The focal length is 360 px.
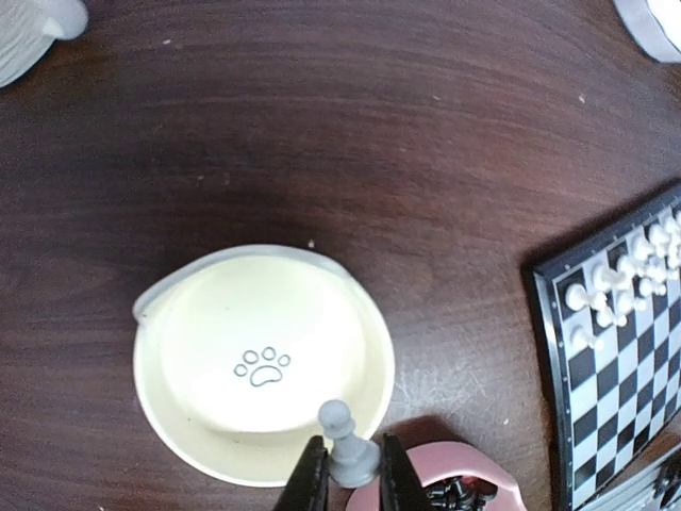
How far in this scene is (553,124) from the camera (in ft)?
0.75

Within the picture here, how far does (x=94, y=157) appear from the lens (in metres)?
0.16

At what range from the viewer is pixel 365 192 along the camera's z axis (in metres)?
0.20

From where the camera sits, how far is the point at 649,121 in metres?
0.26

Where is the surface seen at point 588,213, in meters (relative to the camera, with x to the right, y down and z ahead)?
(0.190, -0.042, 0.240)

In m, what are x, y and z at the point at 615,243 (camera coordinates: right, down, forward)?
(0.210, -0.018, 0.230)

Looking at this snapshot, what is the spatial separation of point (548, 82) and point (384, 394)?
0.25 m

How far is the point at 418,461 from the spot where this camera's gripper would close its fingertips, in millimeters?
137

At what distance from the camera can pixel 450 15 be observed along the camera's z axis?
20.3 centimetres

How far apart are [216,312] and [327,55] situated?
160mm

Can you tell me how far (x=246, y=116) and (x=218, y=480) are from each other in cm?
22.4

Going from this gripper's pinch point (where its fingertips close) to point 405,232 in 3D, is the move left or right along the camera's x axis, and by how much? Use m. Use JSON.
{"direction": "right", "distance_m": 0.031}

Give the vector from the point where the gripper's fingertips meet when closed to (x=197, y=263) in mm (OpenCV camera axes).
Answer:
(-67, -54, 52)

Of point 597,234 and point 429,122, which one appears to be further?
point 597,234

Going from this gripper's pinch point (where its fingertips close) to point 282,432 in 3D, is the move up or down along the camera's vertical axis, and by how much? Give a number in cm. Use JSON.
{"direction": "down", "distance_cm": 4.2}

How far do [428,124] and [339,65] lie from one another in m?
0.07

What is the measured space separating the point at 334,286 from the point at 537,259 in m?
0.15

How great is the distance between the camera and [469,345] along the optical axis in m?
0.22

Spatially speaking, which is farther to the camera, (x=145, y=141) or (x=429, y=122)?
(x=429, y=122)

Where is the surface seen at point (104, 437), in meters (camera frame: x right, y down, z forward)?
(-0.157, 0.109, 0.174)

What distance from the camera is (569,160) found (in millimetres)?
233

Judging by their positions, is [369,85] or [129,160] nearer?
[129,160]

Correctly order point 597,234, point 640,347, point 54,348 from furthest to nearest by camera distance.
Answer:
point 640,347 > point 597,234 > point 54,348

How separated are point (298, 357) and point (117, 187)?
14.0 centimetres

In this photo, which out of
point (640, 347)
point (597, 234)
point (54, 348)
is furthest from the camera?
point (640, 347)

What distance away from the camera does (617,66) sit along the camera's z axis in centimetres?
24.4

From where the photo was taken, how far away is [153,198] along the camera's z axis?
17.4cm
